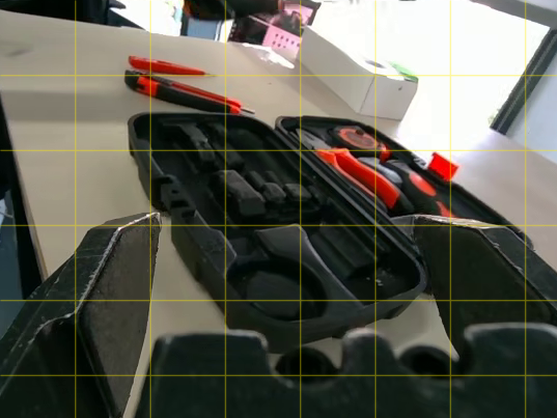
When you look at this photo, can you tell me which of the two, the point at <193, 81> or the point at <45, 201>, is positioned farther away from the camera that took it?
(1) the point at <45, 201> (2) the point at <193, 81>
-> (2) the point at <193, 81>
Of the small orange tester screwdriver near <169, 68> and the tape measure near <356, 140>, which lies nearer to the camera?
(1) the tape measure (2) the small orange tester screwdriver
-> (1) the tape measure
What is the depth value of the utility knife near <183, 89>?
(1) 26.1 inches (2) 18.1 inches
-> (2) 18.1 inches
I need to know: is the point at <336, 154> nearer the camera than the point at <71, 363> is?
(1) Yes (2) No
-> (2) No
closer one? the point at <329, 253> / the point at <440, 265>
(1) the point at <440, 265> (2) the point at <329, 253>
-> (1) the point at <440, 265>
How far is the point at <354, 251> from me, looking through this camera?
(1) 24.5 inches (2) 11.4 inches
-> (2) 11.4 inches
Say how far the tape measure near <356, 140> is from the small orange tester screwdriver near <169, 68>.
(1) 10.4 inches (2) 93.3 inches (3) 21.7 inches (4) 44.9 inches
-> (1) 10.4 inches
